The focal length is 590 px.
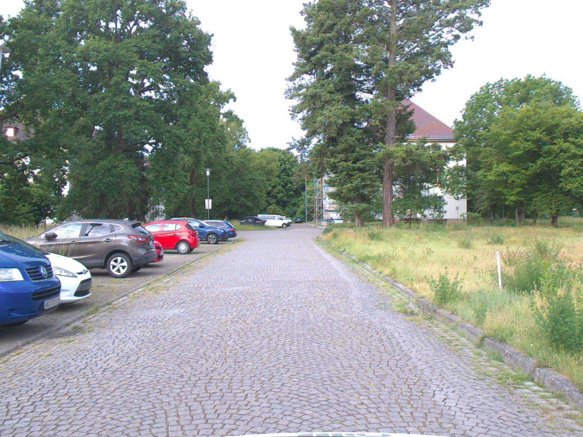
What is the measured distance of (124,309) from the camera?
36.8 feet

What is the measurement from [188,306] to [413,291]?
178 inches

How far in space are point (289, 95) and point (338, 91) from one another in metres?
5.31

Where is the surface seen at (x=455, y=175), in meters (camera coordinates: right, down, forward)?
(21.42, -5.36, 76.10)

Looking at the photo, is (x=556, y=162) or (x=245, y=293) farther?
(x=556, y=162)

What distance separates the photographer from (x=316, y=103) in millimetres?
48351

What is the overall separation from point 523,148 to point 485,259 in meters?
35.2

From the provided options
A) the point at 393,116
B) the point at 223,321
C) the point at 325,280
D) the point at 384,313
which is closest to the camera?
the point at 223,321

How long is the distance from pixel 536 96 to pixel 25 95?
172ft

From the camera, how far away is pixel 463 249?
24.4m

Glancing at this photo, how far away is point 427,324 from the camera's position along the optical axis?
897 cm

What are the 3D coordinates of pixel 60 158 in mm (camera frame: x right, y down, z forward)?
(-17770, -4438, 45975)

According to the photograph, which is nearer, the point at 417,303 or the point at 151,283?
the point at 417,303

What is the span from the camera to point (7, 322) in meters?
8.05

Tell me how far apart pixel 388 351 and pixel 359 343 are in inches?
19.5

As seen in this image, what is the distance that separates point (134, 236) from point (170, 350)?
10455mm

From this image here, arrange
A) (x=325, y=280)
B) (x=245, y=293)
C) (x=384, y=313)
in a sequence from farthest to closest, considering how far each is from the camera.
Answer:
(x=325, y=280) → (x=245, y=293) → (x=384, y=313)

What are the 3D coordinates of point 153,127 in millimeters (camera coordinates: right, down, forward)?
(-12616, -7940, 54273)

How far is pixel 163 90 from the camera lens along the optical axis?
64.6m

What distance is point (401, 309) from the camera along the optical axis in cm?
1049

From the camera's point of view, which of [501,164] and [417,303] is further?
[501,164]

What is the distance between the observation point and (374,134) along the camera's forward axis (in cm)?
5213

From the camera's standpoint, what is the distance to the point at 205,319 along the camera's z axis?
30.6 feet
